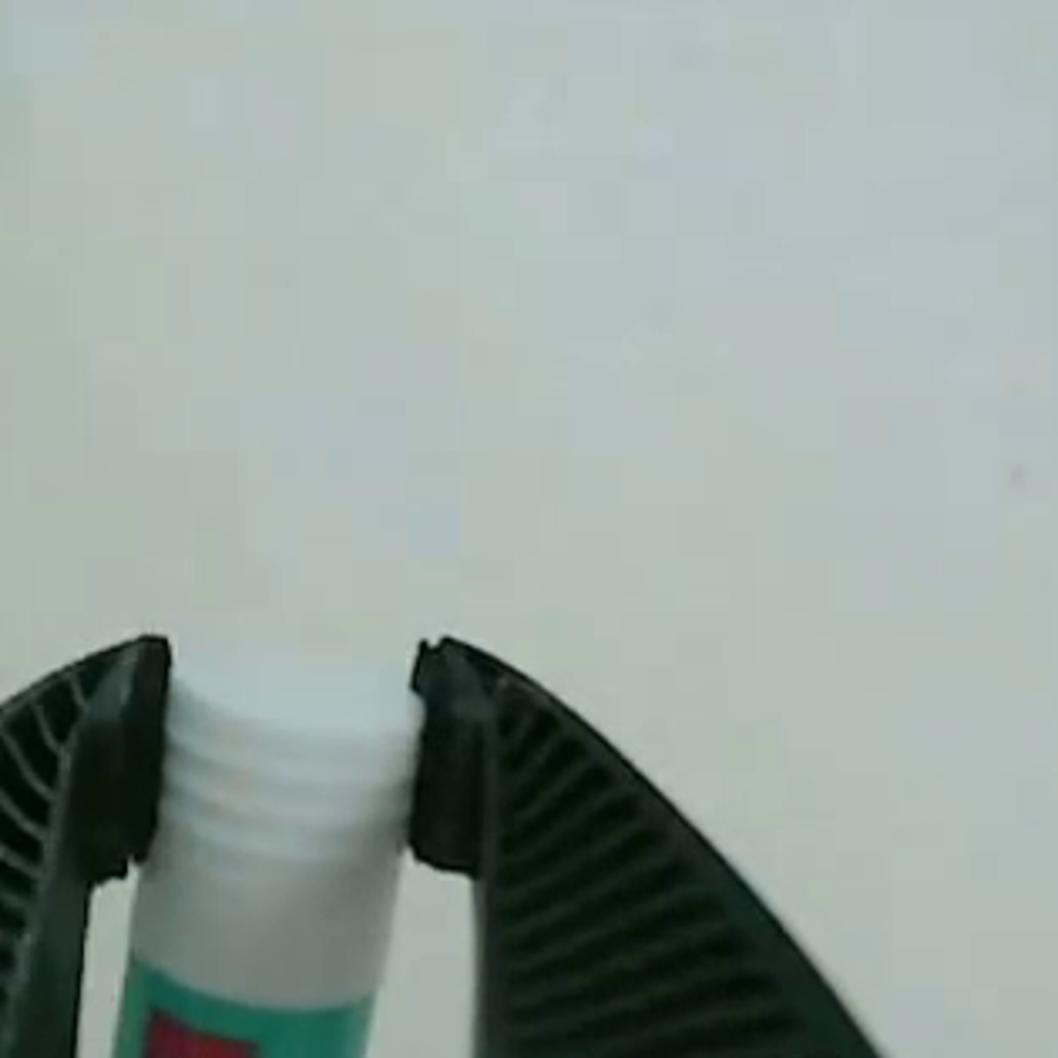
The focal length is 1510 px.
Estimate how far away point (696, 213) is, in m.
0.340
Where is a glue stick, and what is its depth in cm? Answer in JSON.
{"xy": [250, 989], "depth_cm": 12.8}
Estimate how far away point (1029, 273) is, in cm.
33.5
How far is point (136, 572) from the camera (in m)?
0.322
